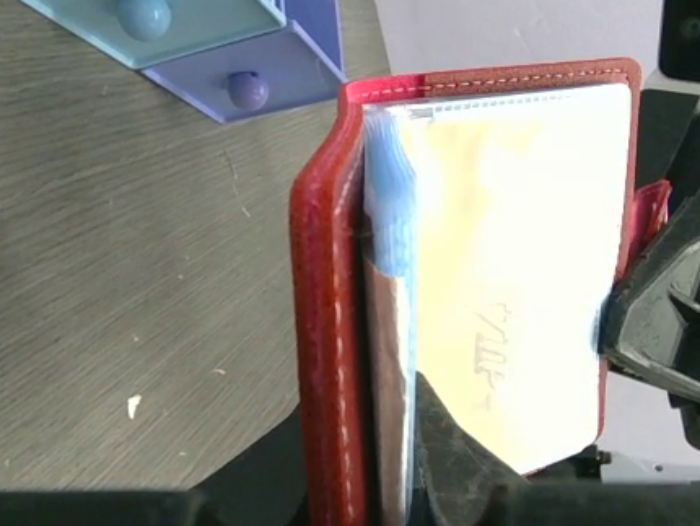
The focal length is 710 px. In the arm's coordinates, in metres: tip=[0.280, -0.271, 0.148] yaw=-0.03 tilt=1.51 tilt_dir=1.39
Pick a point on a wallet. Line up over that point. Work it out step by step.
Wallet: at (329, 223)
Spot straight below the gripper: (369, 377)
Offset right in the picture ~ -0.076 m
Offset up in the picture ~ -0.019 m, after correcting for the viewing angle (in raw pixels, the point is above the landing spot)
Picture right, in the arm's axes = (cos(yaw), sin(yaw)) = (cos(-0.03), sin(-0.03)) = (1.000, -0.030)
Picture up, in the arm's axes = (-sin(yaw), cos(yaw)) = (0.030, 1.000)
Move = offset right * picture right + offset up * picture up = -0.076 * (1.000, -0.030) + (-0.019) * (0.030, 1.000) = (-0.077, -0.017) m
New position = tip + move = (0.280, -0.271) + (-0.077, -0.017) = (0.203, -0.288) m
Distance to move = sqrt((-0.077)**2 + (-0.017)**2) = 0.079 m
Lined up before moving (within 0.02 m)? 0.079 >= 0.02, so no
